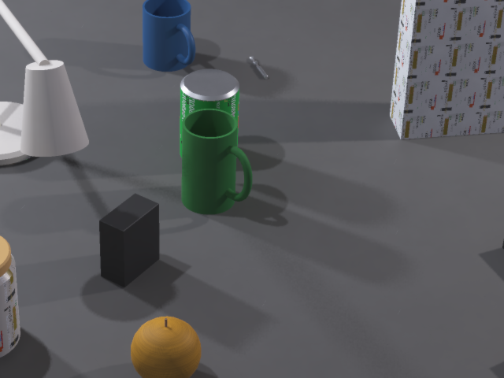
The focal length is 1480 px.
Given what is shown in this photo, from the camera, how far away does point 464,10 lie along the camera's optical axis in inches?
73.21

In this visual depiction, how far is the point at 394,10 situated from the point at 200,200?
60.5 cm

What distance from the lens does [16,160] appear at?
1874 mm

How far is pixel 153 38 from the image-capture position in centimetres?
205.5

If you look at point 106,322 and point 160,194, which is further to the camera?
point 160,194

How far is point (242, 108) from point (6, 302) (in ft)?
1.876

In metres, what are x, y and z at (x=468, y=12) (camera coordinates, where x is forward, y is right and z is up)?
(1.863, 0.272, 0.221)

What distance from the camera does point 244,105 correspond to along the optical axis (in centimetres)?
201.4

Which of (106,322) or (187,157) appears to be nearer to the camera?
(106,322)

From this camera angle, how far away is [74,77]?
6.757 ft

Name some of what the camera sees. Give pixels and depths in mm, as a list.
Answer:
- mug (167, 35): 2047 mm

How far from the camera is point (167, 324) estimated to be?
1.533 m

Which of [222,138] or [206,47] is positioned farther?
[206,47]

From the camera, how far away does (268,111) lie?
6.577ft

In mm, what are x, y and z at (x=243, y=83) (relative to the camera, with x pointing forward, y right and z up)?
(2061, -12, 146)

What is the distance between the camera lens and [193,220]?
1.797 metres

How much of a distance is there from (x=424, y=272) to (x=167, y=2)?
60.3 centimetres

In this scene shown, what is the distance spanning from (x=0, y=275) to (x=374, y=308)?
0.426 m
